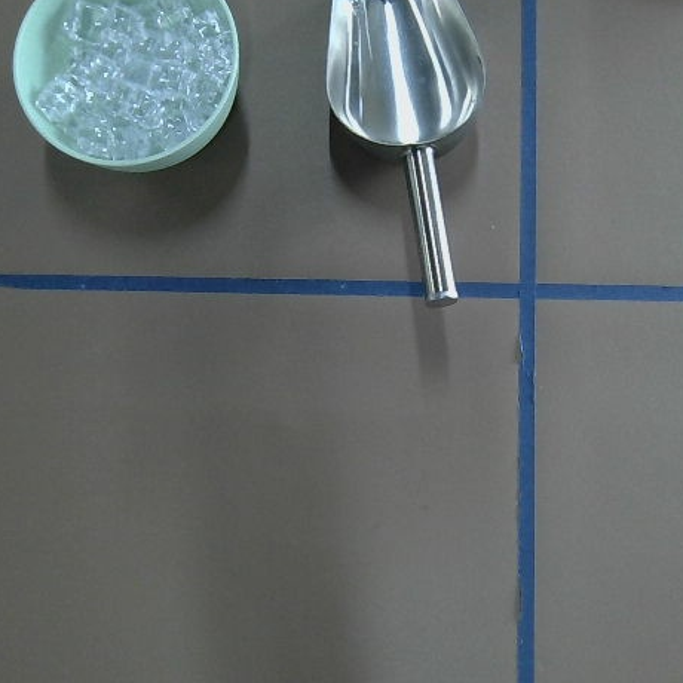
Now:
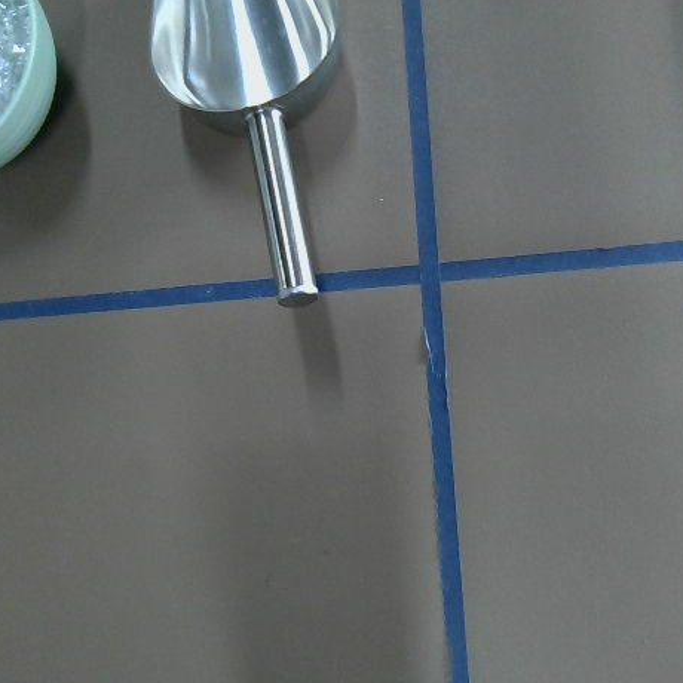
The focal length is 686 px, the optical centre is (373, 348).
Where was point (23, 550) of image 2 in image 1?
[164, 487]
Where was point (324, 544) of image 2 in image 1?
[424, 501]
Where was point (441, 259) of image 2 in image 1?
[538, 280]
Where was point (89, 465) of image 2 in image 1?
[229, 420]
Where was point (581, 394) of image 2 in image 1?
[640, 399]
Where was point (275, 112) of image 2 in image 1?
[429, 150]
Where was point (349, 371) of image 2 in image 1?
[455, 363]
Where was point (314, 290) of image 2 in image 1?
[455, 295]
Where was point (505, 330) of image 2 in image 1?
[584, 342]
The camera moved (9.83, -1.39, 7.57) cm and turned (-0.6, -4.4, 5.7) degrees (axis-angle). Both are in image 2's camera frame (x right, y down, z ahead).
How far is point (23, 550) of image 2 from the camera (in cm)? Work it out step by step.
In image 1: (164, 487)
Lens distortion: small
Without the rotation = (164, 487) rotated by (0.6, 4.4, -5.7) degrees = (235, 494)
Shift in x = 235 - 23 = 212 px
Pixels from centre = 235 - 373 = -138 px
Depth = (focal length · move right - pixels from centre · move ahead) / shift = (686 · 9.83 - (-138) · 7.57) / 212 = (6743.38 - (-1044.66)) / 212 = 7788.04 / 212 = 36.7 cm
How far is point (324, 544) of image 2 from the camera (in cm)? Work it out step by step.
In image 1: (424, 501)
Lens distortion: small
Without the rotation = (424, 501) rotated by (0.6, 4.4, -5.7) degrees = (492, 486)
Shift in x = 492 - 324 = 168 px
Pixels from centre = 492 - 373 = 119 px
Depth = (focal length · move right - pixels from centre · move ahead) / shift = (686 · 9.83 - 119 · 7.57) / 168 = (6743.38 - 900.83) / 168 = 5842.55 / 168 = 34.8 cm
